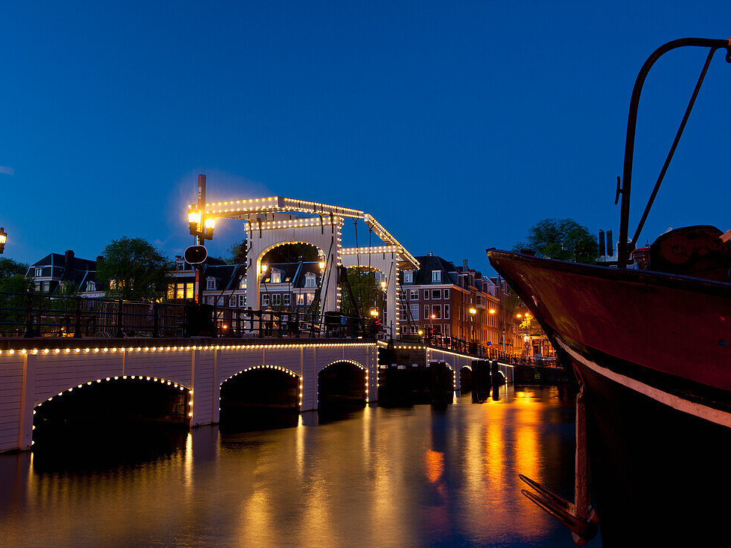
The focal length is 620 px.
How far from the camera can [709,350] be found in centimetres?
320

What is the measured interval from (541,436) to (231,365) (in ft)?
27.1

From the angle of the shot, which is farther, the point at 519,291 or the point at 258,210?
the point at 258,210

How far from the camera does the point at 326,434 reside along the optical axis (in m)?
15.5

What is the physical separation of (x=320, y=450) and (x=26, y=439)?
5.61 m

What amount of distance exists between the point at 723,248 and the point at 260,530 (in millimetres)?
5465

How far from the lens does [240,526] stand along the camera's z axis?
718cm

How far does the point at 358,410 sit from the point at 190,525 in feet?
50.5

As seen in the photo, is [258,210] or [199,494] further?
[258,210]

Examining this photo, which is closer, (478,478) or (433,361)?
(478,478)

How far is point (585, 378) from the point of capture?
4.77 metres

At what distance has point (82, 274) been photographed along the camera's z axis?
67.8 meters

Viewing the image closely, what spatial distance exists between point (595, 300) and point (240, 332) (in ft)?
54.9

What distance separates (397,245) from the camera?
30215 mm

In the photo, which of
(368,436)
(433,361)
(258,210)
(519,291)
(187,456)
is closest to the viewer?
(519,291)

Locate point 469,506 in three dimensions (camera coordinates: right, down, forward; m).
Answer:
(1.37, 3.07, 8.26)

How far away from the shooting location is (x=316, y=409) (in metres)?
21.8

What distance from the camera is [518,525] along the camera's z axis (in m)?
7.38

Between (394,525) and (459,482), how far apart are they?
279 centimetres

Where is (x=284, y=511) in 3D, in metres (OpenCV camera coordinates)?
(-1.02, 3.02, 7.90)

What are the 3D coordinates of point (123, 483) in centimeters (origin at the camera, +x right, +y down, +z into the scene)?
(-373, 323, 958)

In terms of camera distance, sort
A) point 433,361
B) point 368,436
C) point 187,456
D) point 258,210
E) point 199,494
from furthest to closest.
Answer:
point 433,361 > point 258,210 > point 368,436 > point 187,456 > point 199,494

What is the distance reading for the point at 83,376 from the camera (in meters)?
12.4
